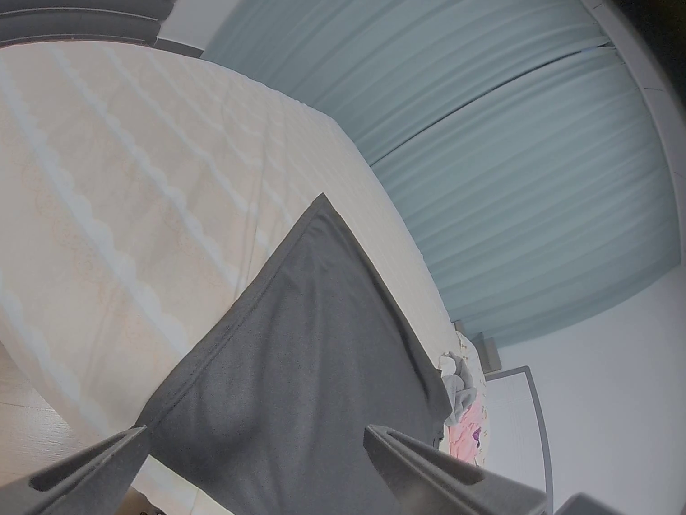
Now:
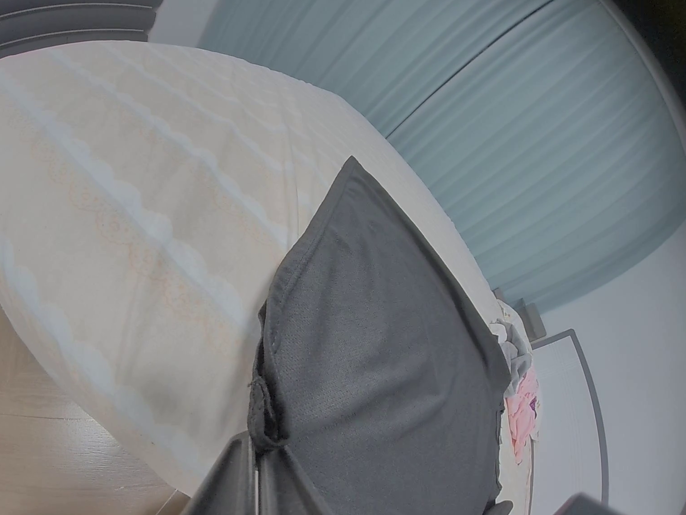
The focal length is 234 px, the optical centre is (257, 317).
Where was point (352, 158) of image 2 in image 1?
[322, 196]
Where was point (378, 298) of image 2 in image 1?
[316, 336]
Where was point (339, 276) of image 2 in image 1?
[280, 315]
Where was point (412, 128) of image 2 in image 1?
[399, 161]
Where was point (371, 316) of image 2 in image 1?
[304, 352]
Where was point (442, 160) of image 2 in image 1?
[423, 194]
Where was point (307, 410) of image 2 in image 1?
[231, 428]
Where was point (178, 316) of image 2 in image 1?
[133, 347]
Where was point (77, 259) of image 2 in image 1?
[56, 292]
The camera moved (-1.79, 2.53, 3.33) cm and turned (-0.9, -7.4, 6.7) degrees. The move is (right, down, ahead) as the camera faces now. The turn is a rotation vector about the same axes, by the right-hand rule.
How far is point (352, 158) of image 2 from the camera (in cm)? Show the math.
Match in image 1: (322, 196)
Lens distortion: too large to triangulate
Depth ~ 33.5 cm
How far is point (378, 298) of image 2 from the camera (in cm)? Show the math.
Match in image 1: (316, 336)
Lens distortion: too large to triangulate
Depth ~ 21.0 cm
